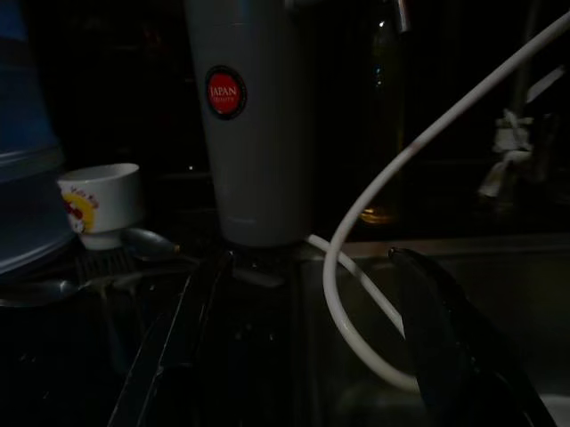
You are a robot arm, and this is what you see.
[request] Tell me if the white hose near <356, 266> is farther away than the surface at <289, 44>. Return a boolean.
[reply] true
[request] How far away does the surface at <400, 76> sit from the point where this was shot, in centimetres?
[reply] 36.9
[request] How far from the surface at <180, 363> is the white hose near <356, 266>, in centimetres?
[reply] 33.2
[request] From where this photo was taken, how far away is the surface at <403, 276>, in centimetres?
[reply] 10.2
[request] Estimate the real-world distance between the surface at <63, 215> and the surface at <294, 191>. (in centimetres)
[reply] 26.0
